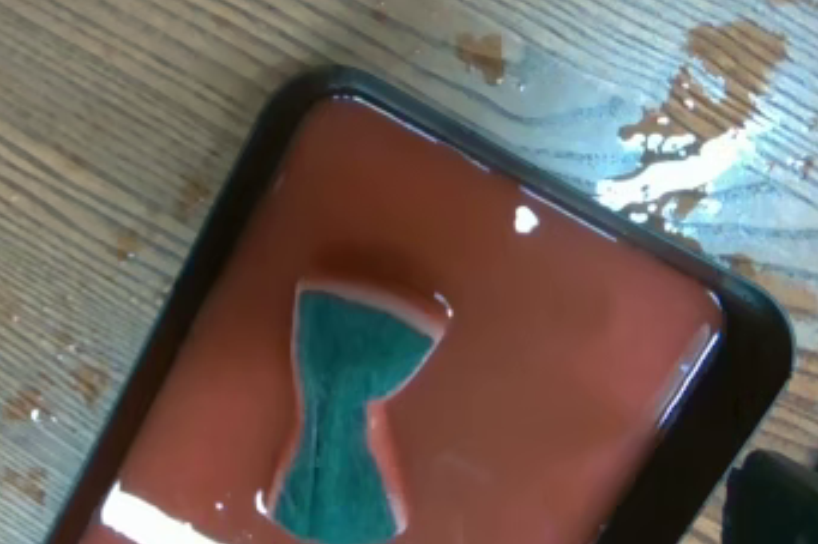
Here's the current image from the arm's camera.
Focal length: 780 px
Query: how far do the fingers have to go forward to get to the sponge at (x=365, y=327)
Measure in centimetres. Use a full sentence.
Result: Depth-wise, along the approach, the sponge lies in front of the fingers by 14.8 cm.
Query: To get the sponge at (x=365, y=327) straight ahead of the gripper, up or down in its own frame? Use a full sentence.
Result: In the tool frame, pointing straight at the sponge at (x=365, y=327) requires the gripper to move down.
